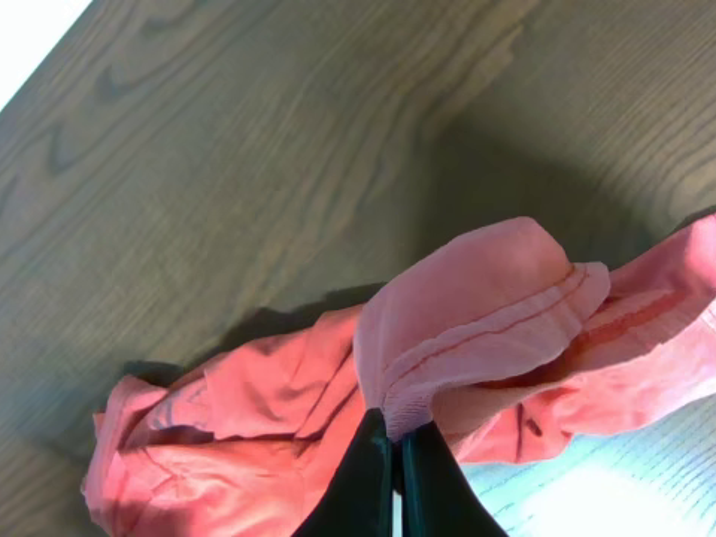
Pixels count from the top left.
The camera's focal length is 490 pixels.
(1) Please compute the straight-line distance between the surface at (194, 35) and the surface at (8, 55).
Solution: From the surface at (194, 35) to the surface at (8, 55) it is 18.0 cm.
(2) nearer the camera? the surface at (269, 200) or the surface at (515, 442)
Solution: Of the surface at (269, 200) and the surface at (515, 442), the camera is closer to the surface at (515, 442).
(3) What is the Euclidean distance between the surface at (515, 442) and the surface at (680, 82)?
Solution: The Euclidean distance from the surface at (515, 442) to the surface at (680, 82) measures 29.2 cm.
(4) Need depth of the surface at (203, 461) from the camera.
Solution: Looking through the camera, the surface at (203, 461) is about 42.7 cm away.
